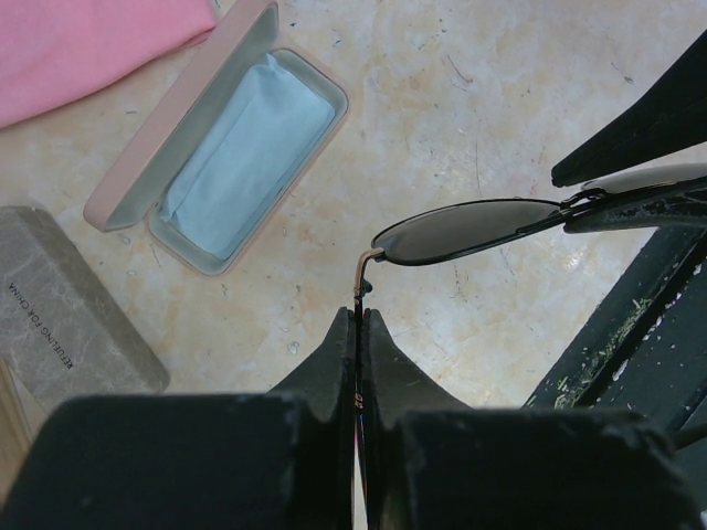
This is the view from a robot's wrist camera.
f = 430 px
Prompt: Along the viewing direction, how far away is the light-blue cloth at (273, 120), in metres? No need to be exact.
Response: I'd say 0.30 m.

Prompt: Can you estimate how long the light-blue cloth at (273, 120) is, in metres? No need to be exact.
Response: Maybe 0.13 m.

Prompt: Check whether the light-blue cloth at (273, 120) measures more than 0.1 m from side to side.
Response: No.

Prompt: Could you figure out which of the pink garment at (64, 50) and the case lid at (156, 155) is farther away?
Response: The pink garment, it's more distant.

